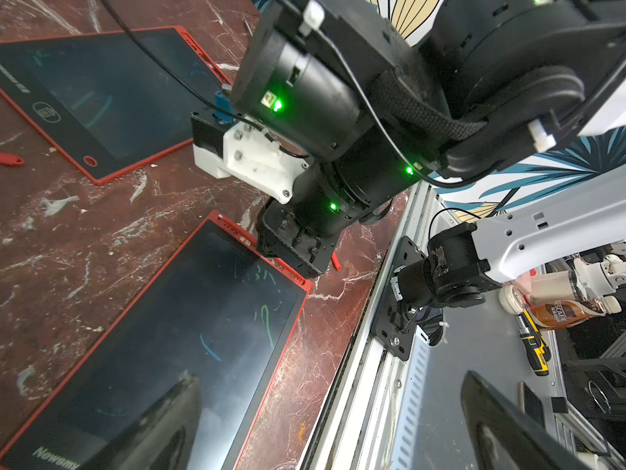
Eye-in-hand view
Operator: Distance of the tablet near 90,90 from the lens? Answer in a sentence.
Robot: From the lens, the tablet near 90,90 is about 26.6 cm away.
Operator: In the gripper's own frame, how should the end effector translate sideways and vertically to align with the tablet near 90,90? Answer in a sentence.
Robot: The gripper should go 24.3 cm to the left and 8.9 cm up.
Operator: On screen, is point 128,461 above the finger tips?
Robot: No.
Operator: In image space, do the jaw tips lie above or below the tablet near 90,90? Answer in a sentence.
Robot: In the image, the jaw tips are below the tablet near 90,90.
